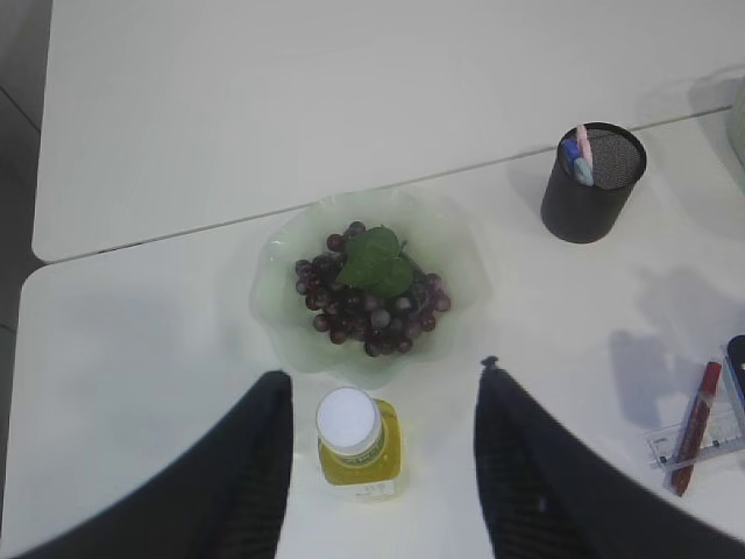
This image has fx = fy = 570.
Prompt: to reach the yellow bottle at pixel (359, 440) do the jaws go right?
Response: No.

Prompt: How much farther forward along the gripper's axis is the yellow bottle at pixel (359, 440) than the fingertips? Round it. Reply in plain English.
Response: For the fingertips to be even with the yellow bottle at pixel (359, 440), the arm must advance 0.19 m.

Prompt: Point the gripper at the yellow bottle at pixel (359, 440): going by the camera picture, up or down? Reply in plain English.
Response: The gripper, to aim squarely at the yellow bottle at pixel (359, 440), must move in the image down.

